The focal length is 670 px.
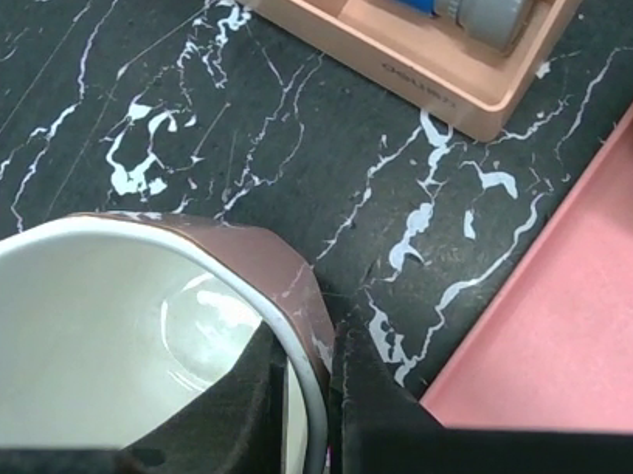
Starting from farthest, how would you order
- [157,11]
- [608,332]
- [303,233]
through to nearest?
[157,11] > [303,233] > [608,332]

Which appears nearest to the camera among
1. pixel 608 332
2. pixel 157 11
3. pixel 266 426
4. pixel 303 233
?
pixel 266 426

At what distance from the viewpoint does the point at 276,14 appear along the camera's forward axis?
0.879 feet

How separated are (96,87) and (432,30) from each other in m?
0.14

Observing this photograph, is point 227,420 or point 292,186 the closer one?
point 227,420

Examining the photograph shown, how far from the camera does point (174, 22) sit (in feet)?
0.96

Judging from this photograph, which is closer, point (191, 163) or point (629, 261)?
point (629, 261)

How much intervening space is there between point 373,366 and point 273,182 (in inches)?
6.84

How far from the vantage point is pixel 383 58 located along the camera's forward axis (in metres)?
0.24

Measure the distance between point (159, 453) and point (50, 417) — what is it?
0.10 m

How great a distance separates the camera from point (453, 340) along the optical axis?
0.26 meters

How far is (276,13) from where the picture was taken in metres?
0.27

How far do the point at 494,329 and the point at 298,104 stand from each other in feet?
0.39

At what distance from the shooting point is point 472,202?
262 millimetres

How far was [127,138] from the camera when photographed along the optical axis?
0.954ft

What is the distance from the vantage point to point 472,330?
242 millimetres

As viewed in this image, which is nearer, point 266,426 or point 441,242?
point 266,426

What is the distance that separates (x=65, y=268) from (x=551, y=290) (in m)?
0.18

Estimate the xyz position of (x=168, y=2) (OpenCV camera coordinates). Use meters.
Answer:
(-0.063, -0.101, 0.295)

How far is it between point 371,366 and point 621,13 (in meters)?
0.21

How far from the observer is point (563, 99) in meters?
0.26

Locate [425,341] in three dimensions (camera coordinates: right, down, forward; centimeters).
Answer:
(4.3, 4.1, 25.9)

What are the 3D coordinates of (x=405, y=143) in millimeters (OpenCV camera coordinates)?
(36, -37, 269)
